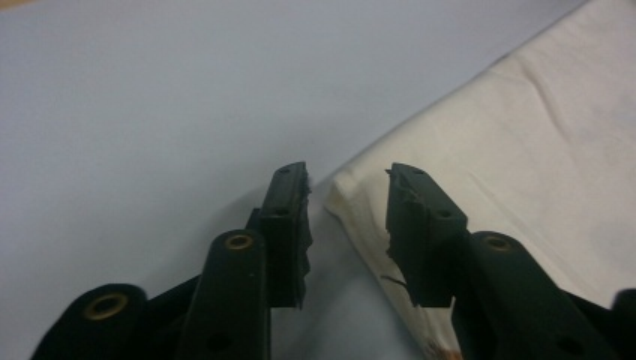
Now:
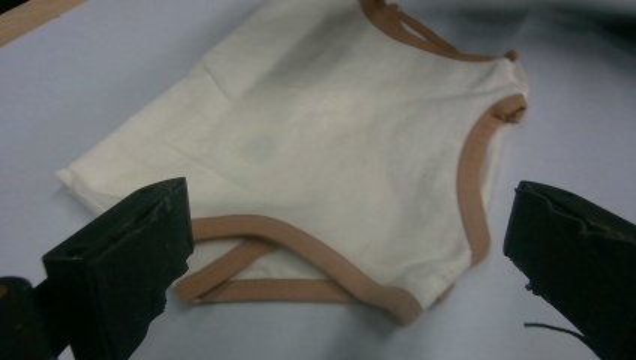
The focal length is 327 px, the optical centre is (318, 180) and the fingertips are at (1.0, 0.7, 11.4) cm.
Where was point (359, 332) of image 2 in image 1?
out of view
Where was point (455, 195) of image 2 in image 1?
out of view
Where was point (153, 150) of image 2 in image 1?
[456, 184]
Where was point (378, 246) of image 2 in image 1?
out of view
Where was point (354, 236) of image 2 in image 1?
out of view
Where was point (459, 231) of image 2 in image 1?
out of view
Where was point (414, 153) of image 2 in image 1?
out of view
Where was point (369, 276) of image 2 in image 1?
out of view
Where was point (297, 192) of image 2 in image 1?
out of view
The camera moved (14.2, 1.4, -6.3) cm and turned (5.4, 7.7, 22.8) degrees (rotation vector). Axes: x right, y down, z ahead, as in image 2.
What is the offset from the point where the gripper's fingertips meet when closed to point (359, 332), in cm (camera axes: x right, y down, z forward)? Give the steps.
Match in image 1: out of view, so can't triangulate
Depth ≈ 14.6 cm
Right of the camera = (x - centre x) * depth / focal length = (359 - 318) * 14.6 / 327 = 1.8 cm
Down from the camera = (y - centre y) * depth / focal length = (332 - 180) * 14.6 / 327 = 6.8 cm
Offset = (right, down, depth) - fingertips = (1.8, 6.8, 14.6) - (1.0, 0.7, 11.4) = (0.8, 6.1, 3.2) cm
If I closed now, would that point be between the fingertips? no
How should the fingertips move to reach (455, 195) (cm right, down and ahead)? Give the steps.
Match in image 1: out of view, so can't triangulate
Depth ≈ 18.6 cm
Right of the camera = (x - centre x) * depth / focal length = (455 - 318) * 18.6 / 327 = 7.8 cm
Down from the camera = (y - centre y) * depth / focal length = (195 - 180) * 18.6 / 327 = 0.9 cm
Offset = (right, down, depth) - fingertips = (7.8, 0.9, 18.6) - (1.0, 0.7, 11.4) = (6.8, 0.2, 7.2) cm
If I closed now, would that point be between the fingertips? no
